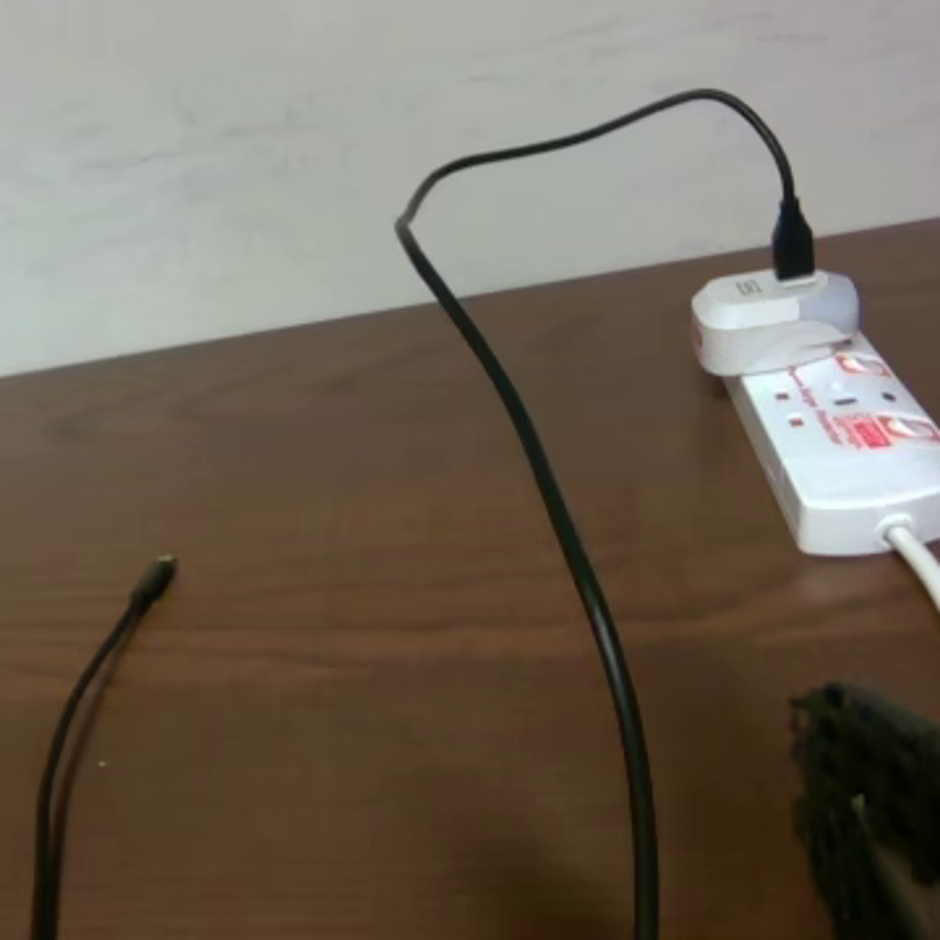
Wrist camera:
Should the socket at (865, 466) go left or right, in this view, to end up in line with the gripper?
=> left
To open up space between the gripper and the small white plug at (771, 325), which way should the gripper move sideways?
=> left
